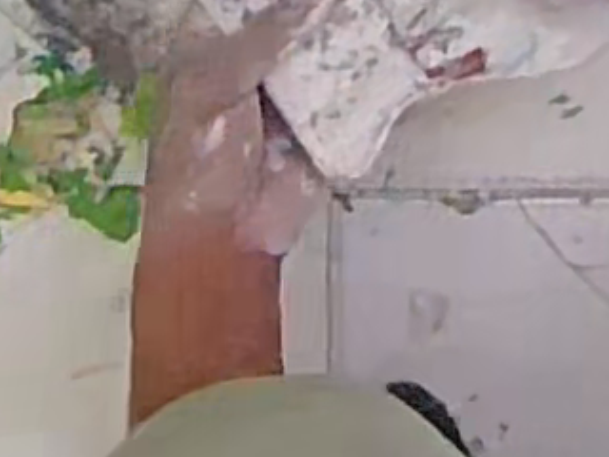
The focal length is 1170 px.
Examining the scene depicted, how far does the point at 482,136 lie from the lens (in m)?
0.60

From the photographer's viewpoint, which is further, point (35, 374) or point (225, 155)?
point (35, 374)

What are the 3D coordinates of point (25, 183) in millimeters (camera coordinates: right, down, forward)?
(-142, -23, 600)

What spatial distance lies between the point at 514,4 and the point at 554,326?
221 millimetres

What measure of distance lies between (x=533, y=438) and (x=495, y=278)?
0.275ft

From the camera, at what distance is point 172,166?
44.8 cm

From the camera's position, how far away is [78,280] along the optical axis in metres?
0.62

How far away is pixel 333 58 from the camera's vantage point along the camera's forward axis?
18.25 inches

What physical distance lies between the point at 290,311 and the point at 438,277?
0.258ft

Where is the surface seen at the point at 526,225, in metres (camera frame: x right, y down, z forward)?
(0.114, -0.002, 0.602)

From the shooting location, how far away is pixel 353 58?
46.1 cm

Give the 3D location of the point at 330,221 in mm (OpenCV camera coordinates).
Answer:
(13, -4, 606)

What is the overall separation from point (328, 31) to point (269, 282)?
10.5cm

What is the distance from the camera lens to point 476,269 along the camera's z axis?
1.985 feet

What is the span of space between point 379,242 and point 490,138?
0.08 meters

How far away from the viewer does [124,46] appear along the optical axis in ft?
1.95

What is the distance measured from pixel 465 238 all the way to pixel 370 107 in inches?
6.46

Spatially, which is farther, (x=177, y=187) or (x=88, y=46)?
(x=88, y=46)

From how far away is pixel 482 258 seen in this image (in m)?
0.60

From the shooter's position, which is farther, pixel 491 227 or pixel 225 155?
pixel 491 227

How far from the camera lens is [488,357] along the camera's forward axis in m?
0.61
